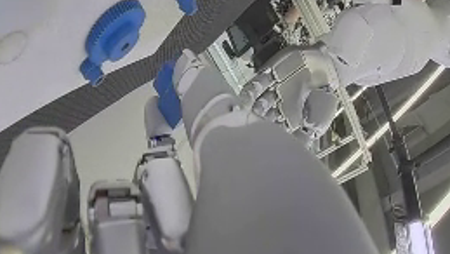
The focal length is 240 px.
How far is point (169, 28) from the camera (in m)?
0.312
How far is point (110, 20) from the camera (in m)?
0.166
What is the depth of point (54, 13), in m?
0.116
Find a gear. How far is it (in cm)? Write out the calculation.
Position in the image: (115, 28)
Edge pixels: (93, 64), (138, 1)
Size in pixels = sqrt((138 - 93)^2 + (64 - 1)^2) = 77 px
Actual size: about 6.0 cm
Distance from the camera = focal length * actual size / size in pixels = 240 * 6.0 / 77 = 18.7 cm
